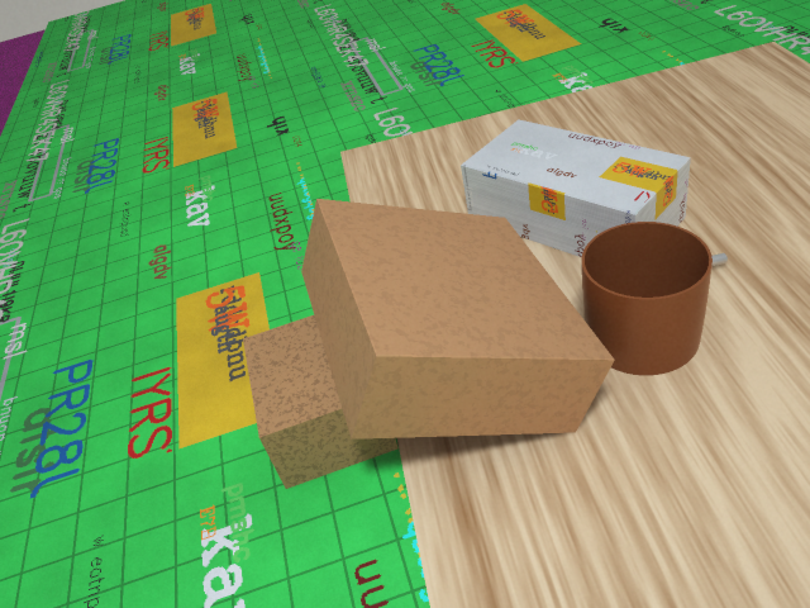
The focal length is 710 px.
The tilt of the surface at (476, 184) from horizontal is 90°.
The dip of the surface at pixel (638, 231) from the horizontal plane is 90°.
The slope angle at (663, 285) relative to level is 88°.
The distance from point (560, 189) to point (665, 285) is 7.5 cm.
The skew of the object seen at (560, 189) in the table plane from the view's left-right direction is 42°.
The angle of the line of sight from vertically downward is 50°.
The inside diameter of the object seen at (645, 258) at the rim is 5.2 cm.
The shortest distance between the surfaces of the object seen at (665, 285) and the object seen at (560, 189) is 1.7 cm.
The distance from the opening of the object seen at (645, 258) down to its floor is 4.6 cm.
